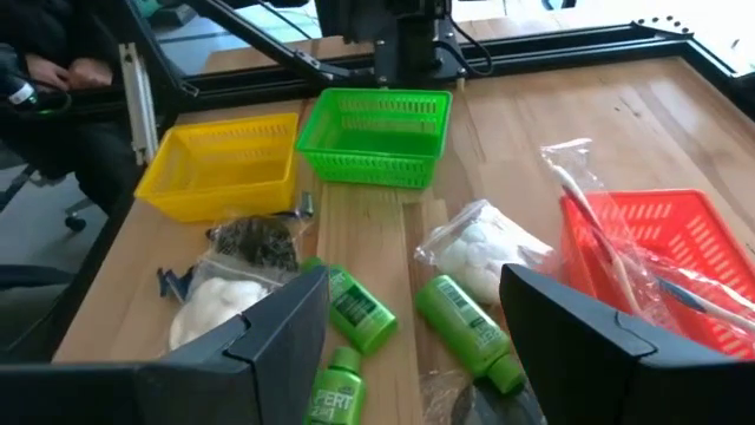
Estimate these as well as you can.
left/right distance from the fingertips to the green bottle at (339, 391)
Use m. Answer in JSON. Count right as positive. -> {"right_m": -0.042}
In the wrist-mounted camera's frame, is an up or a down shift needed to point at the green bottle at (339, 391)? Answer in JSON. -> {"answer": "down"}
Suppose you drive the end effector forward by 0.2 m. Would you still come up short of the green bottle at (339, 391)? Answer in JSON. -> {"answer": false}
